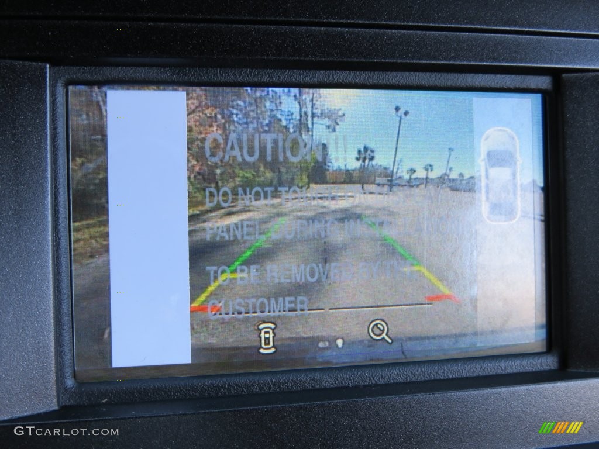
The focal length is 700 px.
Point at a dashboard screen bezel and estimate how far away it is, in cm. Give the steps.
Position in the image: (292, 376)
Opposite edges: (58, 235), (554, 235)
Size in pixels = 554 - 58 = 496 px
Physical size ≈ 16.4 cm
Depth = focal length × physical size / size in pixels = 700 × 16.4 / 496 = 23.1 cm
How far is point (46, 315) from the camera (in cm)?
21.7
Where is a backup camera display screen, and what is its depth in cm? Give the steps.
Position in the image: (302, 229)
Opposite edges: (72, 232), (543, 222)
Size in pixels = √((543 - 72)² + (232 - 222)²) = 471 px
Physical size ≈ 15.6 cm
Depth = focal length × physical size / size in pixels = 700 × 15.6 / 471 = 23.2 cm
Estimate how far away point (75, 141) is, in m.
0.221
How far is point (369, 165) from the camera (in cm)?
23.4
